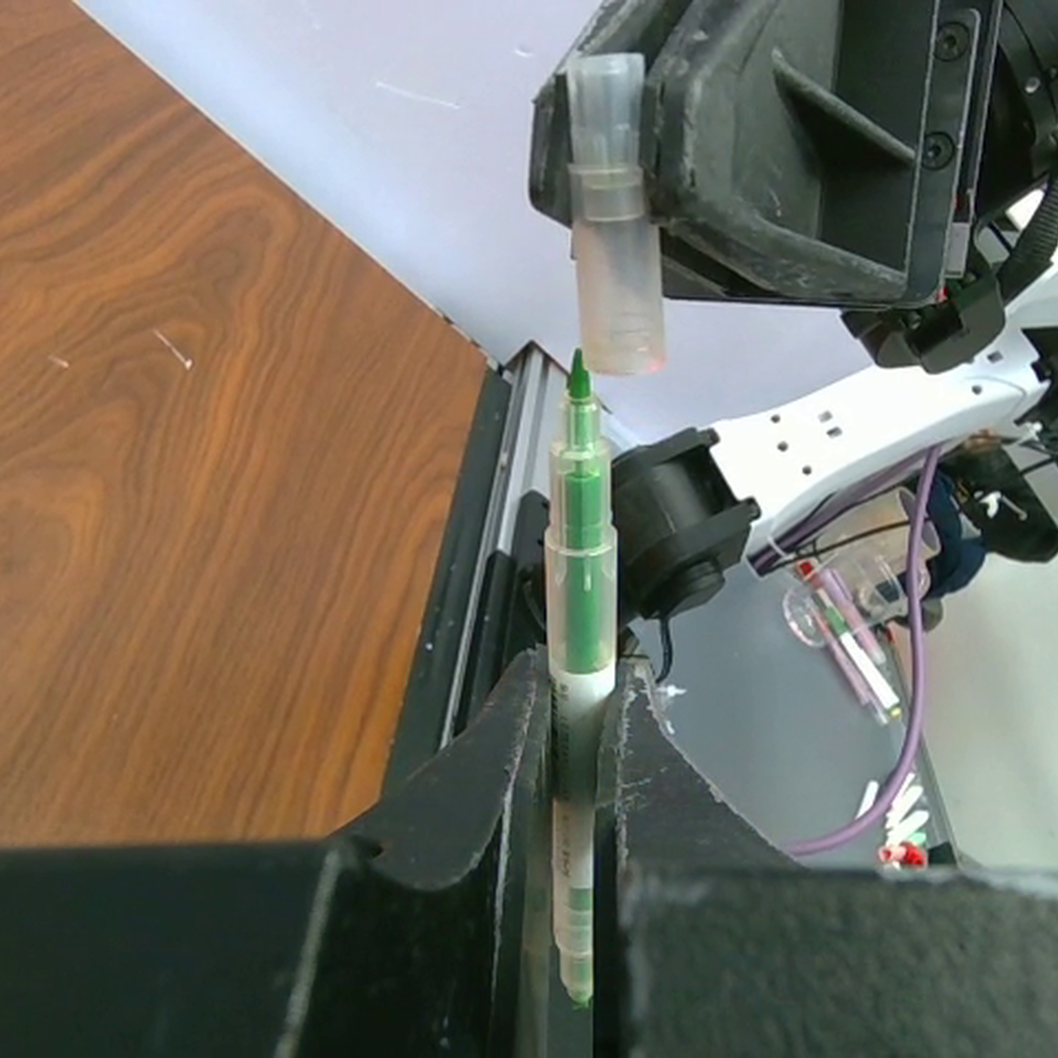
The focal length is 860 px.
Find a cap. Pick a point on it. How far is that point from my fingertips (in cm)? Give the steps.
Where the fingertips would meet: at (583, 678), depth ≈ 14.8 cm
Cap: at (618, 221), depth ≈ 9.4 cm
Ahead = object depth − fingertip depth = 9.4 − 14.8 = -5.4 cm
Right of the fingertips ≈ 0.7 cm
Down from the fingertips ≈ -5.9 cm
Distance = √(ahead² + right² + down²) = √((-5.4)² + 0.7² + (-5.9)²) = 8.0 cm
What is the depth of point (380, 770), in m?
0.39
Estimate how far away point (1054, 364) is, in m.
0.48
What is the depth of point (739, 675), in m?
0.70
